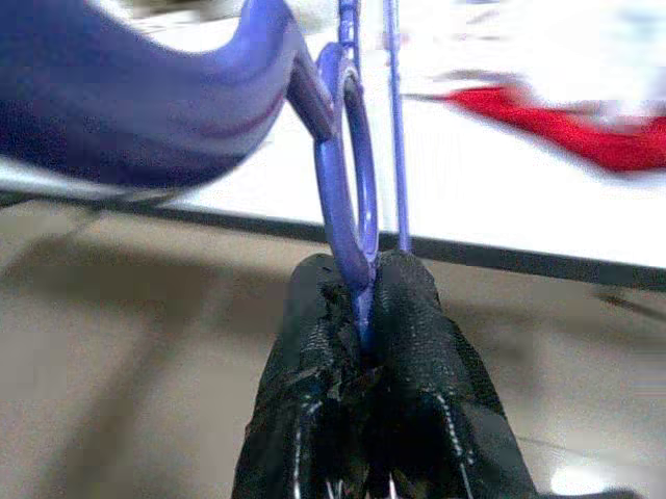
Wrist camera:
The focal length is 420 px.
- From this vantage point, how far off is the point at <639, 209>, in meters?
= 0.224
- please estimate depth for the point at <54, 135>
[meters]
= 0.037
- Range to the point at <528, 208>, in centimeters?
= 22.6
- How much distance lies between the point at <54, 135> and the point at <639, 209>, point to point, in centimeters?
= 26.7
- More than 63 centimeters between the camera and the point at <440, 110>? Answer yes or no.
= No
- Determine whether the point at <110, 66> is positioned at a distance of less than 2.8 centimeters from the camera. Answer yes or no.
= No
